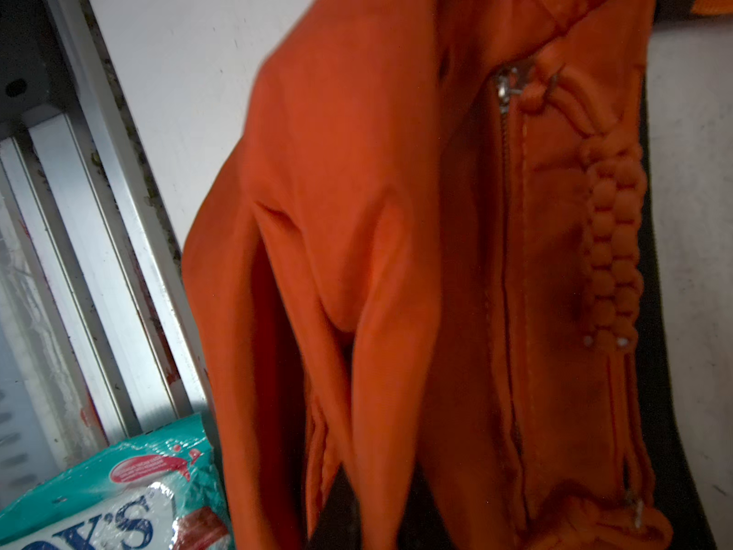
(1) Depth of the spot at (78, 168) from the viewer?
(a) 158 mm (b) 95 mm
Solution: (a)
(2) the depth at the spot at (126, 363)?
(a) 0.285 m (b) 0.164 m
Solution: (b)
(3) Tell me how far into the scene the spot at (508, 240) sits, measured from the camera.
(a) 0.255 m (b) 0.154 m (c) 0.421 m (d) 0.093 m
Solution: (d)
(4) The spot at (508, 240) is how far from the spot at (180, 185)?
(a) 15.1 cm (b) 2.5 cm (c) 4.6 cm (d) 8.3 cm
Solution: (a)
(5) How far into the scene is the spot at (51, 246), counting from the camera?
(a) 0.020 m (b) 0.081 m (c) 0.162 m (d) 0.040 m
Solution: (c)
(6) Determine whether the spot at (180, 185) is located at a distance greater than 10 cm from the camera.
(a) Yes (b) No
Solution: (a)
